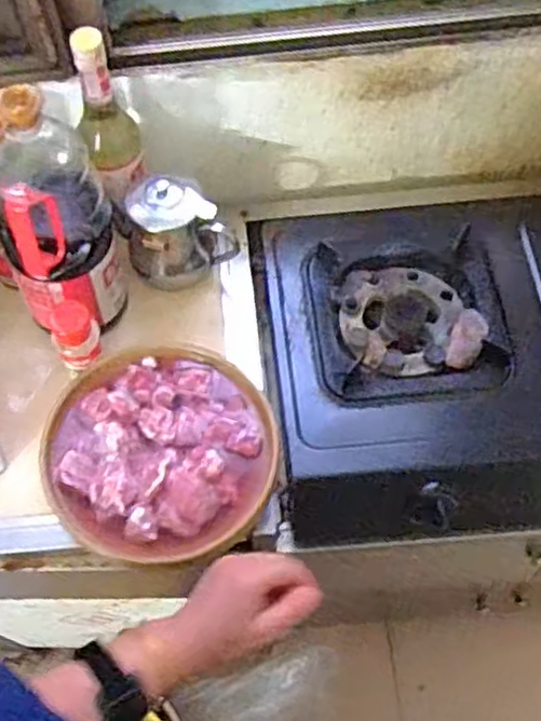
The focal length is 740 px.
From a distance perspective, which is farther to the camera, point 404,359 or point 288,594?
point 404,359

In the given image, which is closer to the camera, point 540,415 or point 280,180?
point 540,415

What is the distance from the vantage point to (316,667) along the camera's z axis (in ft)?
4.298

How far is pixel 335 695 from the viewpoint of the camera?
1308 millimetres

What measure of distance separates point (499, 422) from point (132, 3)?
57.5cm

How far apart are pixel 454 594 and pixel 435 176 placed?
0.746 meters

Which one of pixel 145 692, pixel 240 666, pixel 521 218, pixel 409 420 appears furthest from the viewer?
pixel 240 666

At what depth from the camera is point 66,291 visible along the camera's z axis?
72.5cm

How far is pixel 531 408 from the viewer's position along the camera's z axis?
2.625 feet

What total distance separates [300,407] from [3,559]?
348mm

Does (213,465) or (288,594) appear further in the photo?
(213,465)

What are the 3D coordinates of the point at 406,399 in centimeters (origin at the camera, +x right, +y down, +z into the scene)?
(14.3, 4.6, 79.3)

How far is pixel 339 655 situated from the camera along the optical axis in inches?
51.67

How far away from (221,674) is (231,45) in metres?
1.019

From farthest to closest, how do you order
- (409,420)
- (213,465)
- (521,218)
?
(521,218) → (409,420) → (213,465)

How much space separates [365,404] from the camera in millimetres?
785

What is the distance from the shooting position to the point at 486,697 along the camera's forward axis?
1.417 meters

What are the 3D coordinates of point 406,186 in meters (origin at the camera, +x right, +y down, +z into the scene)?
(0.171, -0.217, 0.986)

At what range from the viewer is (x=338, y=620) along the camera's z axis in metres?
1.299

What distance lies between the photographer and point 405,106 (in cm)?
87.5

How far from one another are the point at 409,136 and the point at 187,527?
0.543 m

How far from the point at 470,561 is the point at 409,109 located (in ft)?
2.629

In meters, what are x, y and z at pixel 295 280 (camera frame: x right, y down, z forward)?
(0.026, -0.087, 0.859)
